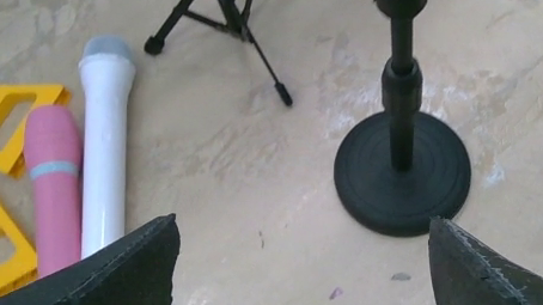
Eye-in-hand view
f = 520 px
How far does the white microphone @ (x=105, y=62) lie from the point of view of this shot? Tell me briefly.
Close to 458 mm.
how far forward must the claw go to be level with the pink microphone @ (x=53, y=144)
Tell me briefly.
205 mm in the pointing direction.
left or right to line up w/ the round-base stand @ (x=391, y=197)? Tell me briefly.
The answer is right.
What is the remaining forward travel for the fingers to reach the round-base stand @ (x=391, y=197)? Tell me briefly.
Looks like 153 mm.
